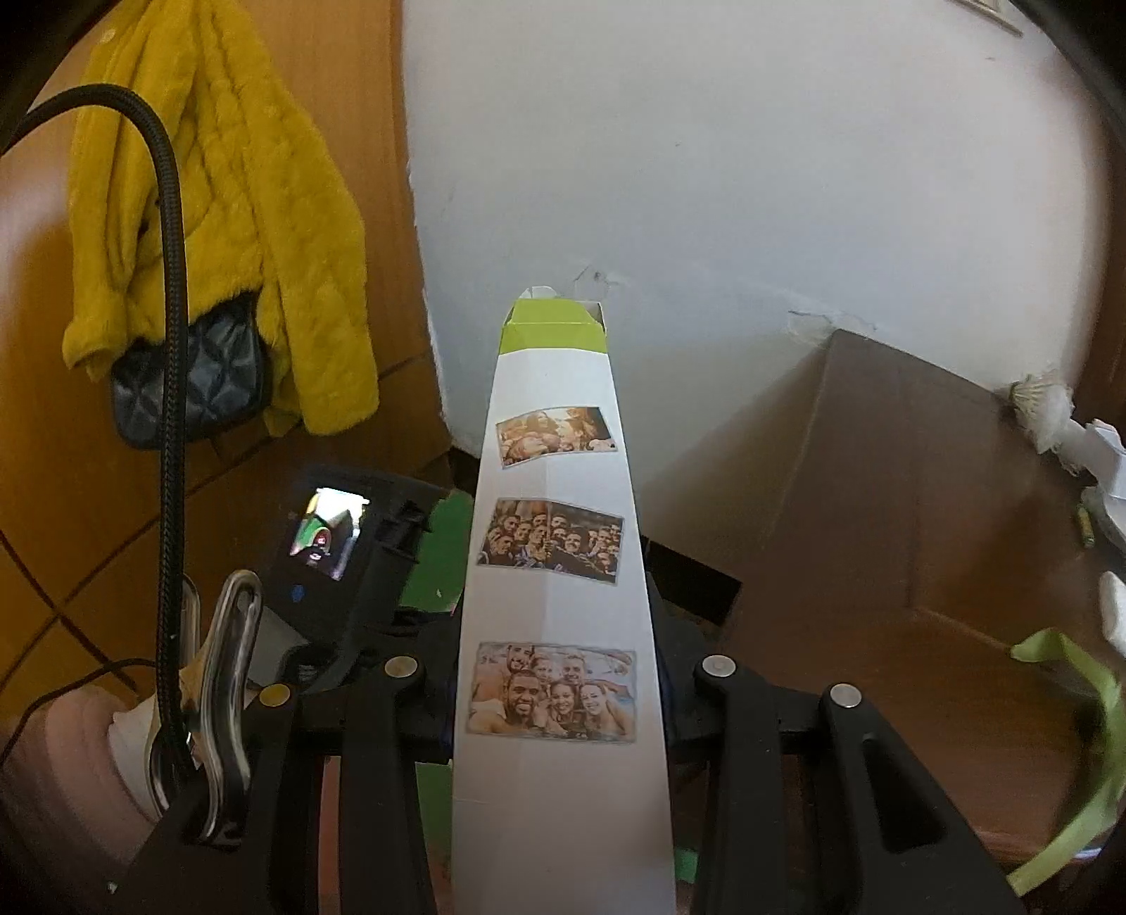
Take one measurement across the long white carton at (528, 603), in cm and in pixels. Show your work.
Physical size: about 3.9 cm
Edges: (462, 603), (649, 603)
Size in pixels = 649 - 462 = 187 px
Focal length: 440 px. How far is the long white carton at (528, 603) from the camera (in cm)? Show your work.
Depth = focal length * physical size / size in pixels = 440 * 3.9 / 187 = 9.2 cm
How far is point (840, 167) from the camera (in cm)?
26.1
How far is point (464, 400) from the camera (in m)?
0.788
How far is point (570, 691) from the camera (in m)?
0.072
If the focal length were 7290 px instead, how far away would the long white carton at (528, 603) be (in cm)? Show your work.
Depth = focal length * physical size / size in pixels = 7290 * 3.9 / 187 = 152.0 cm
